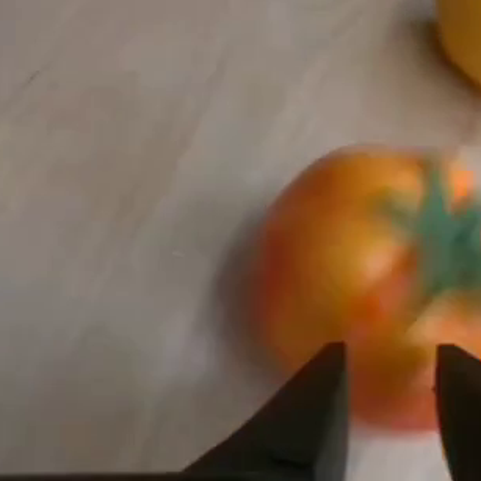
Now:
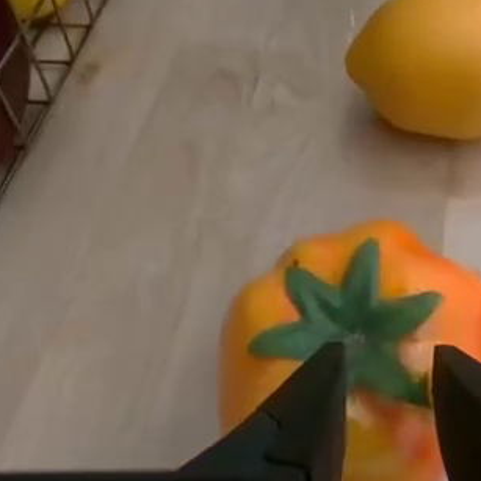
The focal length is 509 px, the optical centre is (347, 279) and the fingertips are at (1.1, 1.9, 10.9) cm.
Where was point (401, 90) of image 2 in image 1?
out of view
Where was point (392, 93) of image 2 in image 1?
[478, 29]
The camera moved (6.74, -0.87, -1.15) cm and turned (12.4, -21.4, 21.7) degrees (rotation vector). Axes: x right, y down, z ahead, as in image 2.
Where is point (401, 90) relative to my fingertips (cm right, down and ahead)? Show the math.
Match in image 1: out of view, so can't triangulate
Depth by eye ≈ 19.5 cm
Right of the camera = (x − centre x) × depth ÷ focal length = (401 − 347) × 19.5 ÷ 509 = 2.1 cm
Down from the camera = (y − centre y) × depth ÷ focal length = (90 − 279) × 19.5 ÷ 509 = -7.2 cm
Offset = (right, down, depth) − fingertips = (2.1, -7.2, 19.5) − (1.1, 1.9, 10.9) = (1.0, -9.1, 8.6) cm
Would the fingertips close on that exact spot? no
